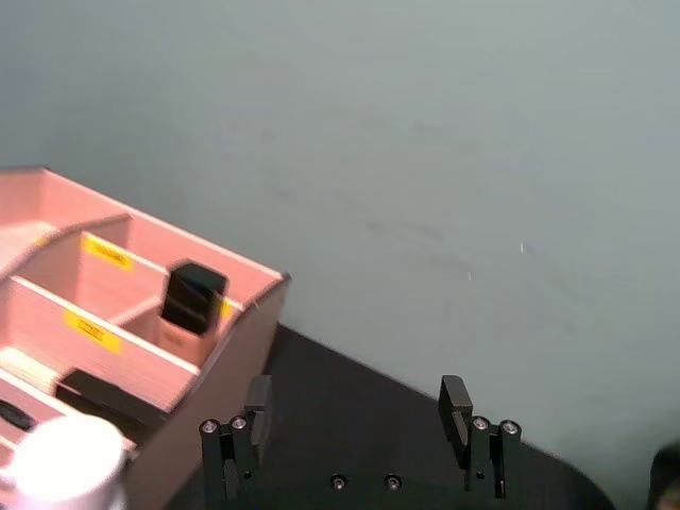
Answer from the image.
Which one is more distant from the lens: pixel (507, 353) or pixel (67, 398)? pixel (507, 353)
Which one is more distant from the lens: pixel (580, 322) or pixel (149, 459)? pixel (580, 322)
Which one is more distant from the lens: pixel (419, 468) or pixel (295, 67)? pixel (295, 67)
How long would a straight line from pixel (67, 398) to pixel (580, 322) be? 47.3 centimetres
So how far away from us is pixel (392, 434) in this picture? 42.3 centimetres
